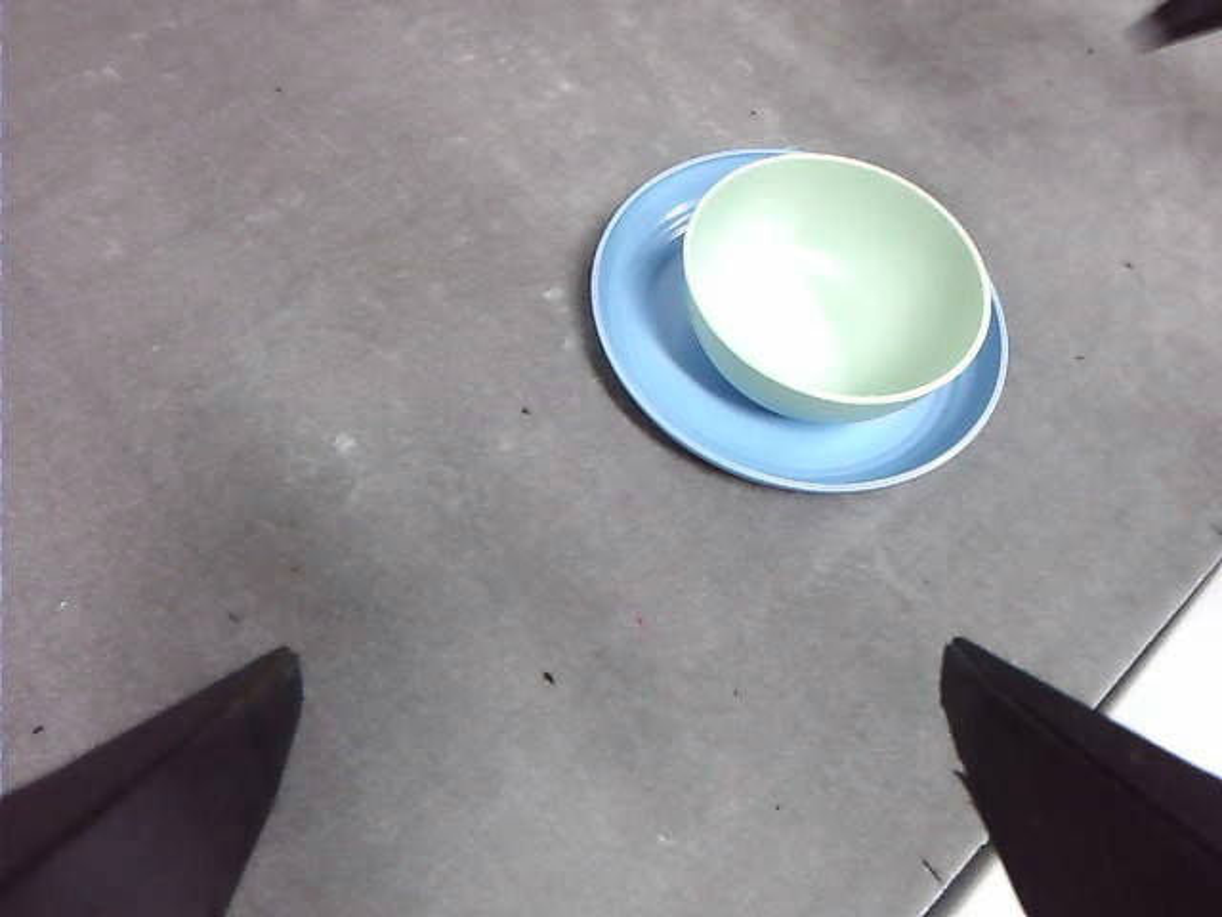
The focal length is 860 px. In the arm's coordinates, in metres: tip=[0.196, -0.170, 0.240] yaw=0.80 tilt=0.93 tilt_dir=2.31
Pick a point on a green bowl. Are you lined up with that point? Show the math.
Green bowl: pixel (842, 291)
Going straight down, the gripper lands at: (585, 878)
Error right in the picture: about 0.123 m
Error up in the picture: about 0.265 m
Picture right, in the arm's axes = (cos(yaw), sin(yaw)) = (cos(0.80), sin(0.80)) = (0.697, 0.717)
Picture up, in the arm's axes = (-sin(yaw), cos(yaw)) = (-0.717, 0.697)
Move = error right * picture right + error up * picture up = 0.123 * (0.697, 0.717) + 0.265 * (-0.717, 0.697) = (-0.104, 0.273) m
Goal = tip + move = (0.196, -0.170) + (-0.104, 0.273) = (0.092, 0.103) m
Distance to move = sqrt((-0.104)^2 + 0.273^2) = 0.292 m
Lined up (within 0.02 m)? 0.292 >= 0.02, so no
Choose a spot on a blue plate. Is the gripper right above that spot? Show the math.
Blue plate: pixel (655, 354)
Going straight down, the gripper lands at: (585, 878)
Error right in the picture: about 0.029 m
Error up in the picture: about 0.226 m
Picture right, in the arm's axes = (cos(yaw), sin(yaw)) = (cos(0.80), sin(0.80)) = (0.697, 0.717)
Picture up, in the arm's axes = (-sin(yaw), cos(yaw)) = (-0.717, 0.697)
Move = error right * picture right + error up * picture up = 0.029 * (0.697, 0.717) + 0.226 * (-0.717, 0.697) = (-0.142, 0.178) m
Goal = tip + move = (0.196, -0.170) + (-0.142, 0.178) = (0.054, 0.008) m
Distance to move = sqrt((-0.142)^2 + 0.178^2) = 0.228 m
Lined up (within 0.02 m)? 0.228 >= 0.02, so no
